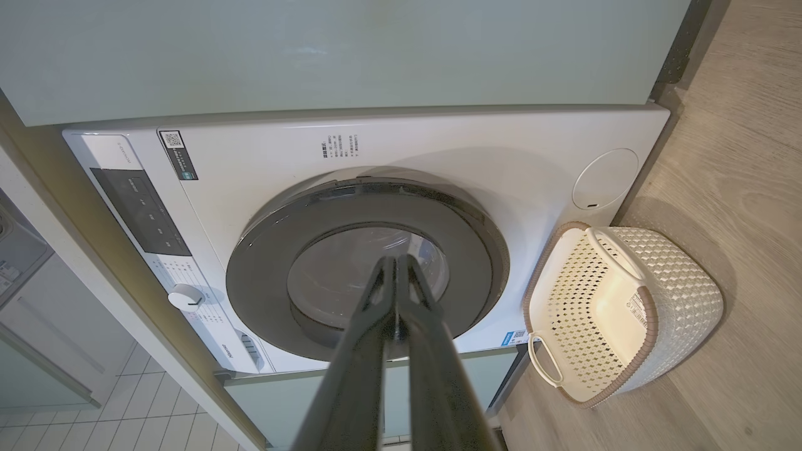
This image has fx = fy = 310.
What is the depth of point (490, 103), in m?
0.365
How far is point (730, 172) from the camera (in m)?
0.368
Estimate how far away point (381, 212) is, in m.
0.393
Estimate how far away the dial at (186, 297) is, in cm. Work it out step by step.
Real size ≈ 4.8 cm
Endpoints: (172, 289), (199, 305)
Size in pixels = √((199 − 172)² + (305 − 289)²) = 31 px
Depth = focal length × real size / size in pixels = 310 × 4.8 / 31 = 48.0 cm
